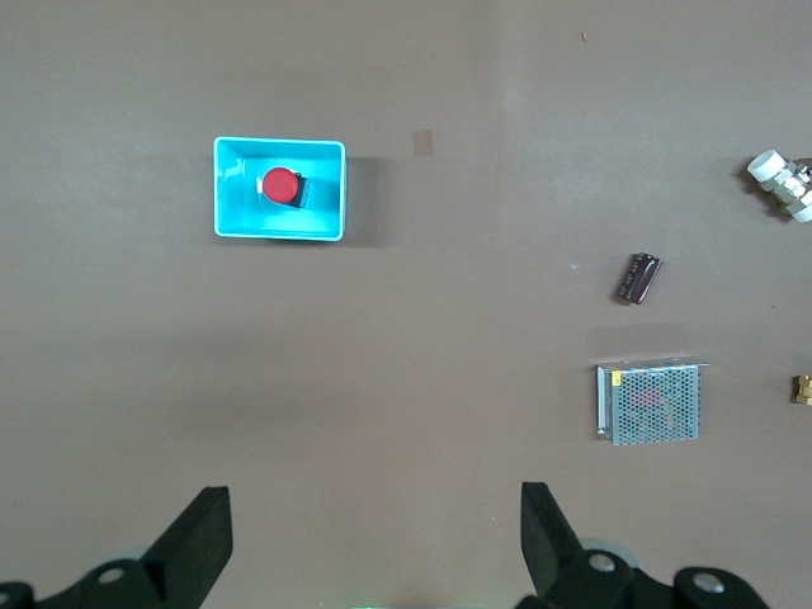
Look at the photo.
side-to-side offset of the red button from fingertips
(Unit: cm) 12.9 cm to the left
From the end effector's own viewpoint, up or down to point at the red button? Up
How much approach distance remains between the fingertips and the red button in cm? 38.1 cm
